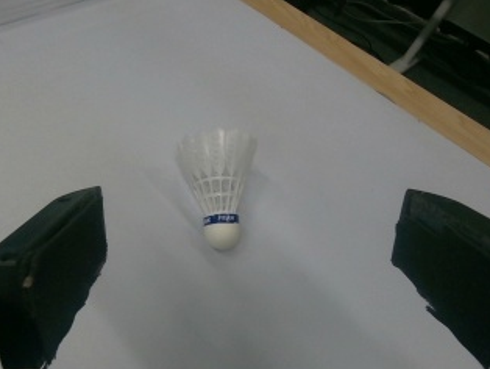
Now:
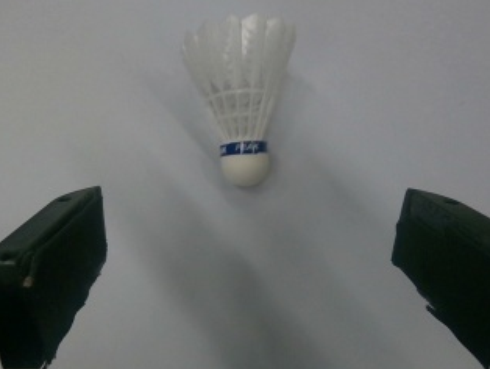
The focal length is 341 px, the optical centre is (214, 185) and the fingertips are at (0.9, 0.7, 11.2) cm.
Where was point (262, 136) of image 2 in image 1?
[236, 212]
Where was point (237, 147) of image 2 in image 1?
[218, 218]
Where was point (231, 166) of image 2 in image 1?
[212, 232]
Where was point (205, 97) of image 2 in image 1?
[192, 183]
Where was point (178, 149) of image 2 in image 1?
[169, 222]
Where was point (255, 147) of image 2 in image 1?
[231, 218]
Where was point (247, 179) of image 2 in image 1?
[225, 243]
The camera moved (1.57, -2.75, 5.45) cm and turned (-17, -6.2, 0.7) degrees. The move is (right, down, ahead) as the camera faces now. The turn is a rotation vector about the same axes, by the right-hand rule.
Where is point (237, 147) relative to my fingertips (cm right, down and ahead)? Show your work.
In image 1: (218, 218)
Lens distortion: small
Corrected for the turn = (218, 218) rotated by (17, 6.2, -0.7) degrees = (256, 115)
Disparity in y = 115 - 147 = -32 px
Pixels from centre = 115 - 185 = -70 px
Depth = (focal length × move down - pixels from centre × move ahead) / disparity = (341 × (-2.75) - (-70) × 5.45) / (-32) = (-937.75 - (-381.5)) / (-32) = -556.25 / (-32) = 17.4 cm
Right of the camera = (x - centre x) × depth / focal length = (237 - 214) × 17.4 / 341 = 1.2 cm
Down from the camera = (y - centre y) × depth / focal length = (147 - 185) × 17.4 / 341 = -1.9 cm
From the fingertips = (right, down, depth) - fingertips = (1.2, -1.9, 17.4) - (0.9, 0.7, 11.2) = (0.3, -2.6, 6.2) cm
Between the fingers? no
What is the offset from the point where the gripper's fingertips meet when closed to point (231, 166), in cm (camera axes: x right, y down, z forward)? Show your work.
In image 1: (212, 232)
Lens distortion: small
Corrected for the turn = (212, 232) rotated by (17, 6.2, -0.7) degrees = (249, 130)
Disparity in y = 130 - 166 = -36 px
Pixels from centre = 130 - 185 = -55 px
Depth = (focal length × move down - pixels from centre × move ahead) / disparity = (341 × (-2.75) - (-55) × 5.45) / (-36) = (-937.75 - (-299.75)) / (-36) = -638 / (-36) = 17.7 cm
Right of the camera = (x - centre x) × depth / focal length = (231 - 214) × 17.7 / 341 = 0.9 cm
Down from the camera = (y - centre y) × depth / focal length = (166 - 185) × 17.7 / 341 = -1.0 cm
From the fingertips = (right, down, depth) - fingertips = (0.9, -1.0, 17.7) - (0.9, 0.7, 11.2) = (0.0, -1.7, 6.5) cm
Between the fingers? no
